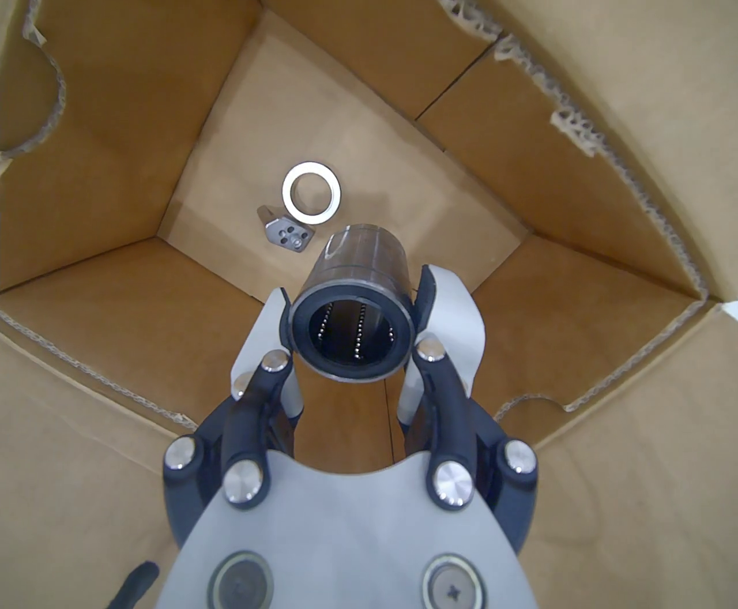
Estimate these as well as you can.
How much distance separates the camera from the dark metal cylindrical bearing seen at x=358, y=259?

0.109 m.

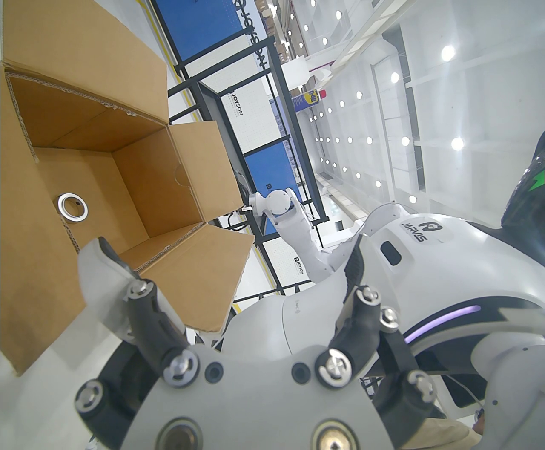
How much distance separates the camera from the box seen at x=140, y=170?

0.462 m.

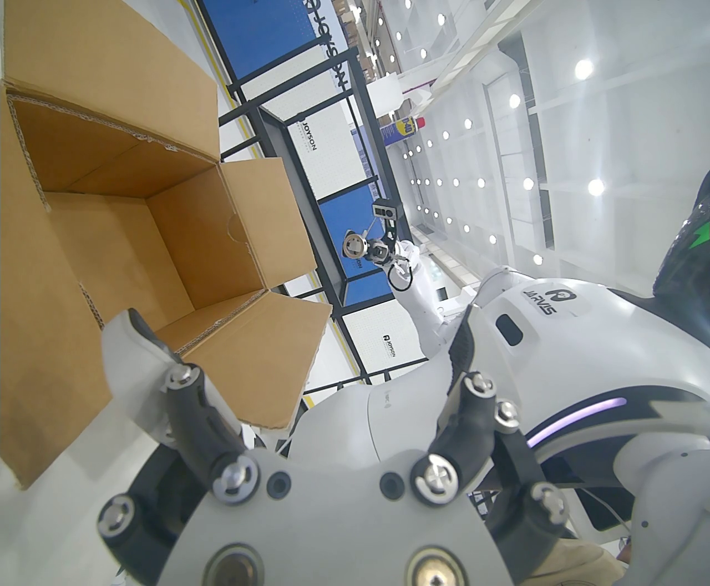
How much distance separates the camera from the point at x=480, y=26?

3.306 m.

